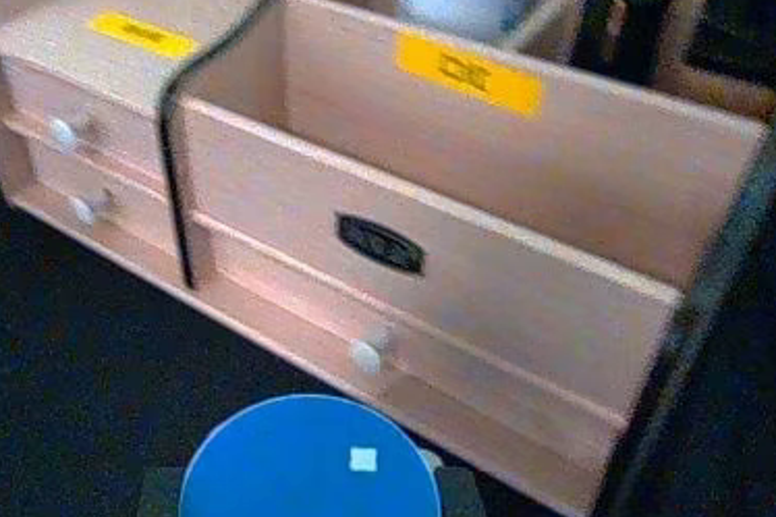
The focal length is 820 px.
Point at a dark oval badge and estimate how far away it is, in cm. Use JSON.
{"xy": [366, 237], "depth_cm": 24.6}
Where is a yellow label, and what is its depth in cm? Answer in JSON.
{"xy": [509, 88], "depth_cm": 25.2}
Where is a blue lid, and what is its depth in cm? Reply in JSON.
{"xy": [310, 507], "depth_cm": 14.2}
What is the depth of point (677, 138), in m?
0.23
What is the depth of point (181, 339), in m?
0.31
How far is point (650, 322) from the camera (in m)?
0.20
